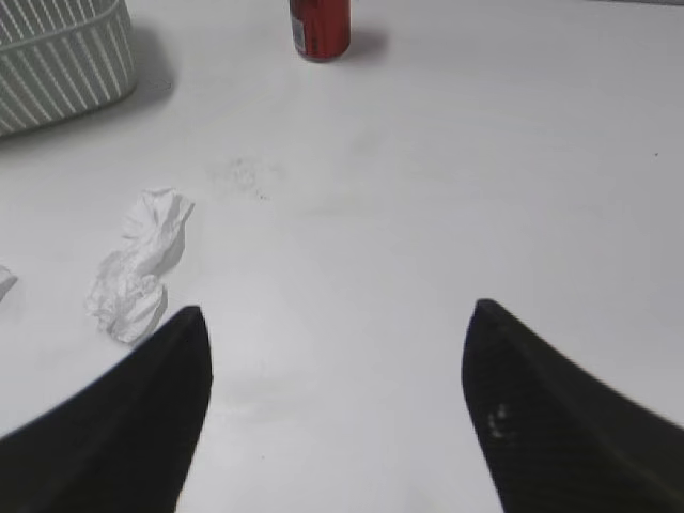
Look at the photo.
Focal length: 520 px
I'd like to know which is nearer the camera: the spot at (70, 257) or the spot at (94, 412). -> The spot at (94, 412)
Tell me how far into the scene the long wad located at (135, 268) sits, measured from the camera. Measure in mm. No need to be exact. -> Roughly 384 millimetres
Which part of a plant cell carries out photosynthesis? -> The chloroplast
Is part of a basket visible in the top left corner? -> Yes, part of a basket shows in the top left corner.
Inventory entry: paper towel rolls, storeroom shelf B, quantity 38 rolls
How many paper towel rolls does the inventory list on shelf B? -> The inventory lists 38 rolls on shelf B.
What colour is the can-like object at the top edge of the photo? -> Dark red
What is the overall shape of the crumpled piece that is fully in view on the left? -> Long, narrow and irregular
